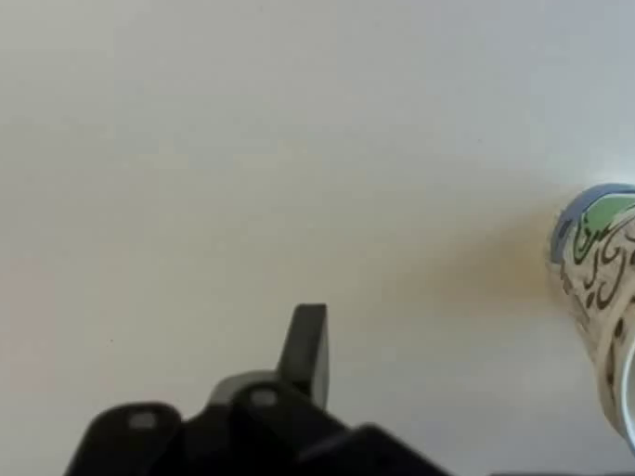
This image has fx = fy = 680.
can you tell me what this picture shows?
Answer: a black gripper over a plain pale surface, with a cup covered in dark curly lettering partly in view at the right edge.
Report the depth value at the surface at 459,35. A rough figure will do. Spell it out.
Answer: Twenty-eight centimetres
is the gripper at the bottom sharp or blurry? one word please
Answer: blurry
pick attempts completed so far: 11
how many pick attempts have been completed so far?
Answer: 11 pick attempts have been completed so far.
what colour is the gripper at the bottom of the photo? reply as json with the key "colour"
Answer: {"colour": "black"}
